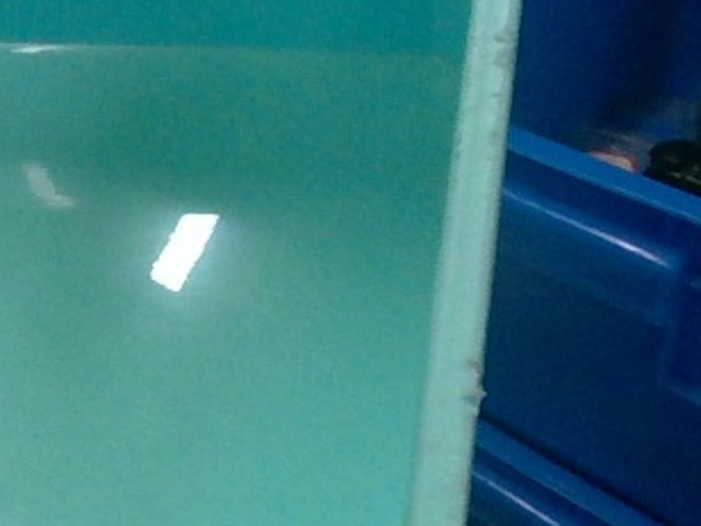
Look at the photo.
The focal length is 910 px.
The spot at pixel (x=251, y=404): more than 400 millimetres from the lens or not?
no
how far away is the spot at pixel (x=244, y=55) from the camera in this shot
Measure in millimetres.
about 191 millimetres
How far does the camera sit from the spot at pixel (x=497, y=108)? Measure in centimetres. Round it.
about 8 centimetres
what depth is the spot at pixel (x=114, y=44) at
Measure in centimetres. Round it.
about 20 centimetres
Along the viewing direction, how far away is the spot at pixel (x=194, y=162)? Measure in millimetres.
about 185 millimetres
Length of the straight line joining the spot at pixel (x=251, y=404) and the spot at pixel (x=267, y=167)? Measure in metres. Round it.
about 0.05 metres
